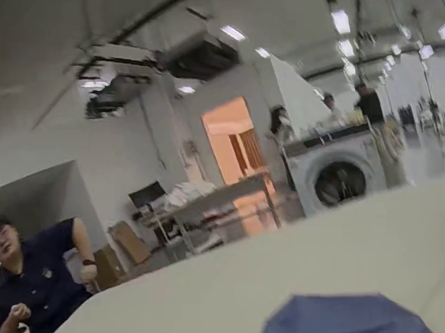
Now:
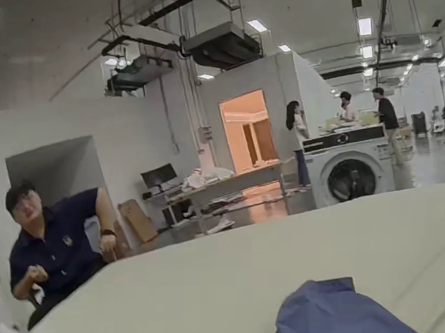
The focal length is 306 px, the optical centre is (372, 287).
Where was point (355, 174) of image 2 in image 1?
[344, 176]
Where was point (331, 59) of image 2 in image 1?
[311, 60]
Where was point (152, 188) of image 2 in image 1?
[141, 207]
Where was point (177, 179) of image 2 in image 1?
[164, 196]
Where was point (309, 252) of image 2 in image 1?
[288, 280]
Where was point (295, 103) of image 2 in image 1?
[280, 108]
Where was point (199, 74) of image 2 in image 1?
[178, 88]
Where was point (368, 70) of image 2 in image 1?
[349, 66]
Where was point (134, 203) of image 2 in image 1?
[125, 224]
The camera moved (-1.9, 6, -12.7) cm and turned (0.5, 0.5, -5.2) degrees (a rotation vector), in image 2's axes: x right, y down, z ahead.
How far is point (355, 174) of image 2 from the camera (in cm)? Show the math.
Same point in image 1: (344, 176)
Lens distortion: too large to triangulate
Depth by eye ≈ 214.3 cm
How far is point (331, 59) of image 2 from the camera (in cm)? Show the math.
Same point in image 1: (311, 60)
Lens distortion: too large to triangulate
Depth by eye ≈ 669.9 cm
